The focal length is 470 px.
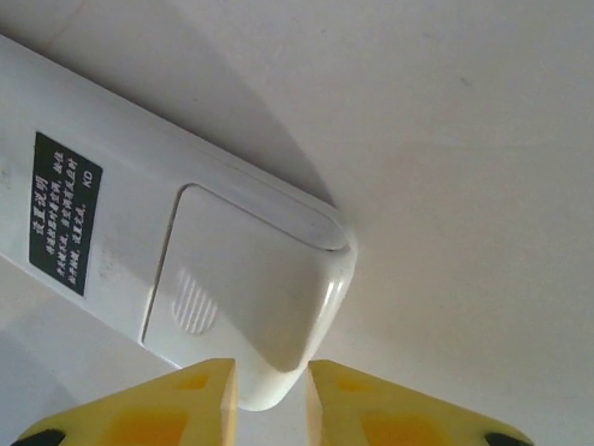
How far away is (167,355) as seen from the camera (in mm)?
106

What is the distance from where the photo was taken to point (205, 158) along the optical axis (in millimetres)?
88

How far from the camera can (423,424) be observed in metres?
0.071

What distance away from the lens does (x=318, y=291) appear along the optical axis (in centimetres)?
8.5

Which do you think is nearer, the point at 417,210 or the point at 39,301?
the point at 417,210

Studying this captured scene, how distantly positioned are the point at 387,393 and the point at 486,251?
31 millimetres

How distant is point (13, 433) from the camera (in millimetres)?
206

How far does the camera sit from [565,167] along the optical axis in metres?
0.075

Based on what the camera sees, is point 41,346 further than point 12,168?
Yes

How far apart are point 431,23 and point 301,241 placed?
0.133 feet

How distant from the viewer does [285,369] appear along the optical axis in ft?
0.312

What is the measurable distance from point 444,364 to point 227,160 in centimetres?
6.0

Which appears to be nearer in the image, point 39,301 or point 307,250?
point 307,250

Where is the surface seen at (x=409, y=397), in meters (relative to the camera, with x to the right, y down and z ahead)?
(0.017, 0.027, 0.075)

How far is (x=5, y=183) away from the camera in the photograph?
0.343 feet

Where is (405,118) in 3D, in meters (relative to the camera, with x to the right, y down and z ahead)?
(0.018, -0.018, 0.082)

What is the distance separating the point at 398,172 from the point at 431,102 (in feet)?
0.044

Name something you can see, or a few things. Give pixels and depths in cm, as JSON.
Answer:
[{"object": "battery cover", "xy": [232, 285], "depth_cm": 9.0}, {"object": "remote control", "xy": [142, 195], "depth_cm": 8.9}]
